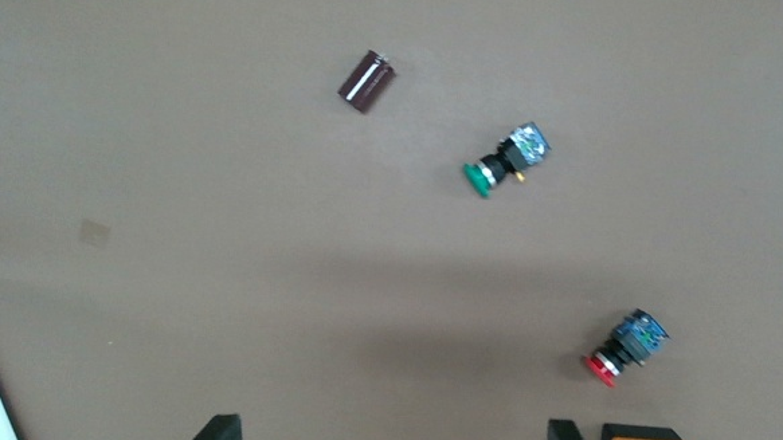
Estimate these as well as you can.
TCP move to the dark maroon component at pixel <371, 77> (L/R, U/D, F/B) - left by 4.3cm; up by 17.3cm; forward by 33.8cm
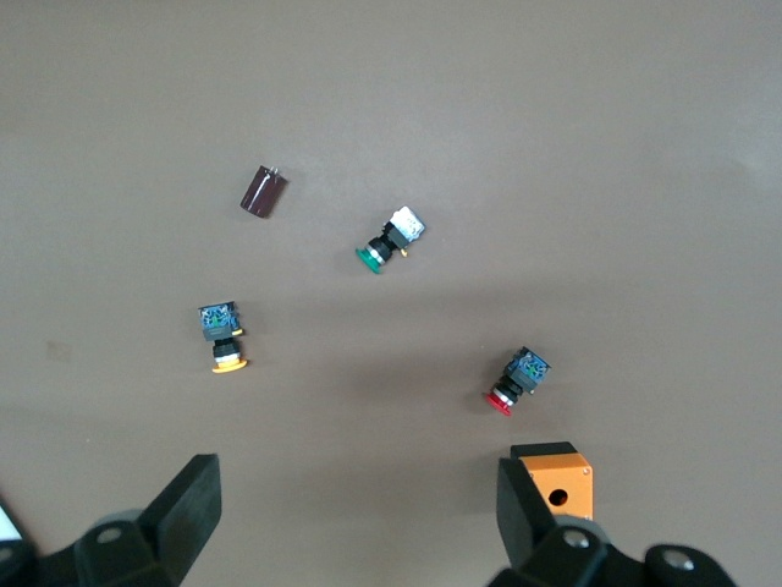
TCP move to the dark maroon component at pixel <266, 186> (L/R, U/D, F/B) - left by 12.4cm; up by 13.7cm; forward by 37.1cm
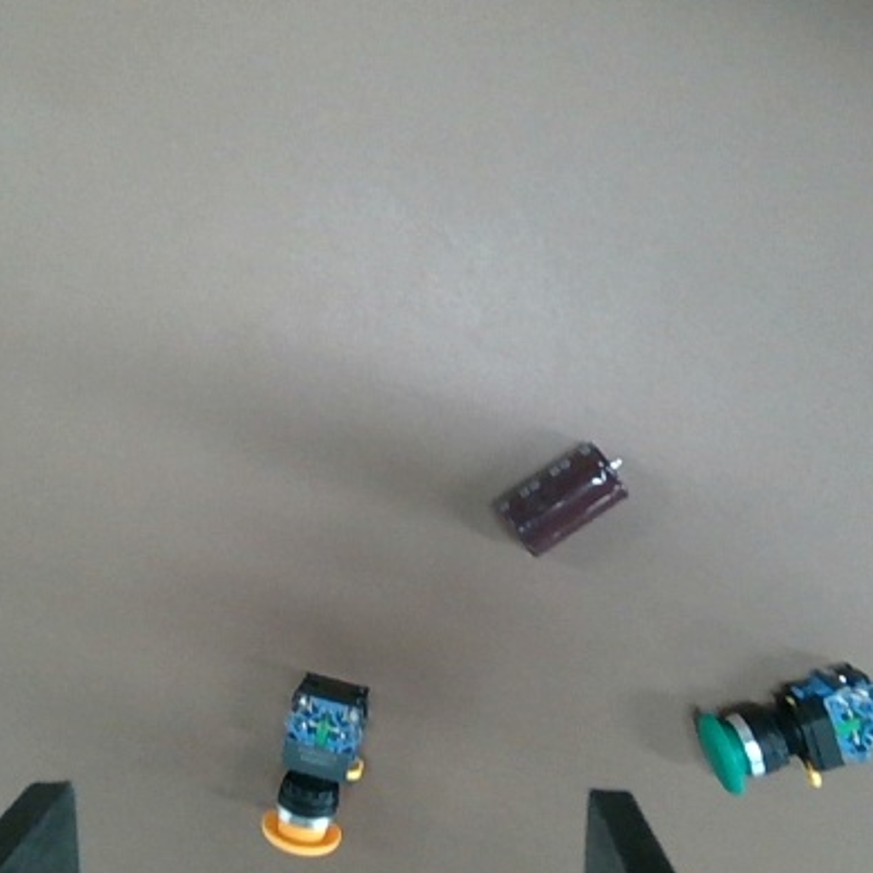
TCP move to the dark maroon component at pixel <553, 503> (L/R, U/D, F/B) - right by 8.2cm; up by 2.8cm; forward by 22.2cm
